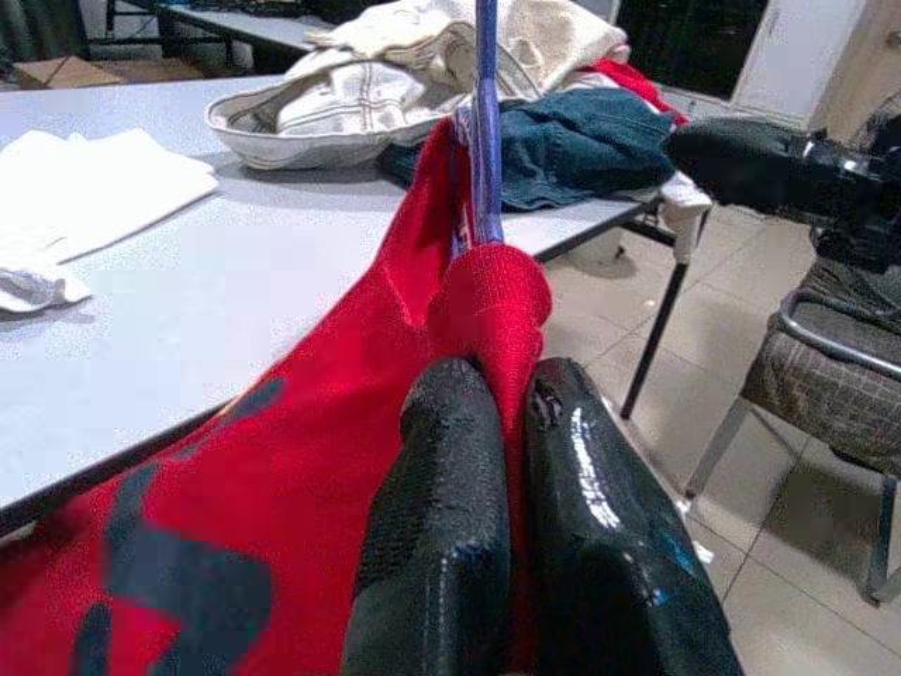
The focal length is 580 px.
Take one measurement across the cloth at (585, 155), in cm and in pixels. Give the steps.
Physical size ≈ 13.1 cm
Edge pixels: (572, 90), (594, 196)
Size in pixels = sqrt((594 - 572)^2 + (196 - 90)^2) = 108 px
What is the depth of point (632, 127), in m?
0.647
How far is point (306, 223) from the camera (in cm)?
50.8
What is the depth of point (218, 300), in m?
0.396
